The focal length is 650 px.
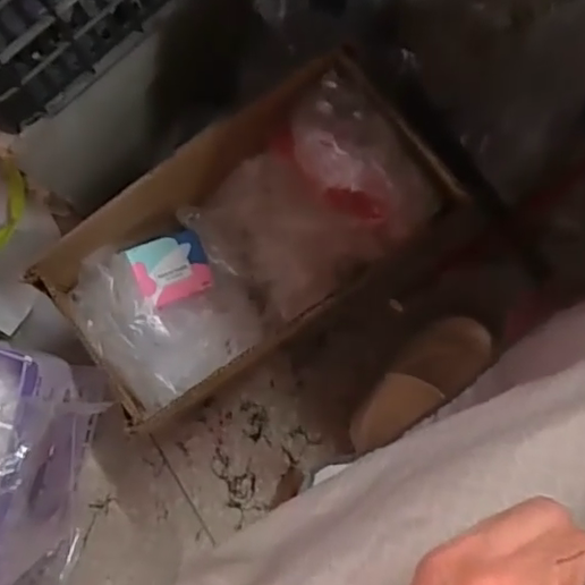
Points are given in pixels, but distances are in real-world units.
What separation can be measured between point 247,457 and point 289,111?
1.736 feet

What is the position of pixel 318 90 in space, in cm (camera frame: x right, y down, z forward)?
(2.7, -23.3, 76.1)

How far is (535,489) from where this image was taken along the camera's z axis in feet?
1.092

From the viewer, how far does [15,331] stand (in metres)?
1.008

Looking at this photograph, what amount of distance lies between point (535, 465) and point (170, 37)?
678 mm

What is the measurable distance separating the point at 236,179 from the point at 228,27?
0.194m

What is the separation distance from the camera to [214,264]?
0.916 meters

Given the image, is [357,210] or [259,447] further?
[259,447]

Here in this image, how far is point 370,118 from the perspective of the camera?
0.739 metres

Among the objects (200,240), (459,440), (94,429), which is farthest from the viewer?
(94,429)

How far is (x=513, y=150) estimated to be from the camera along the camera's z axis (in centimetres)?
97.1

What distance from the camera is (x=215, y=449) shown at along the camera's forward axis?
1007mm

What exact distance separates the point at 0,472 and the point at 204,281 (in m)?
0.371

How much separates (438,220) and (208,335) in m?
0.325

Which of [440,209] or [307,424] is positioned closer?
[440,209]

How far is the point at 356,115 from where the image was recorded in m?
0.737

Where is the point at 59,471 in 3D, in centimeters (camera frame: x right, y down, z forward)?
(-31.7, 24.3, 85.0)

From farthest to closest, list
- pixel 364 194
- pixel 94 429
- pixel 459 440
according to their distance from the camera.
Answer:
pixel 94 429 → pixel 364 194 → pixel 459 440

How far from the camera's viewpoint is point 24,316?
1018mm

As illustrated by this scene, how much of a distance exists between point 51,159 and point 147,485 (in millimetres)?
523

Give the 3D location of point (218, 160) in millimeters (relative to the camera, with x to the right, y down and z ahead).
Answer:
(-94, -164, 804)

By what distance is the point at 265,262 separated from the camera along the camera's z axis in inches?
34.06
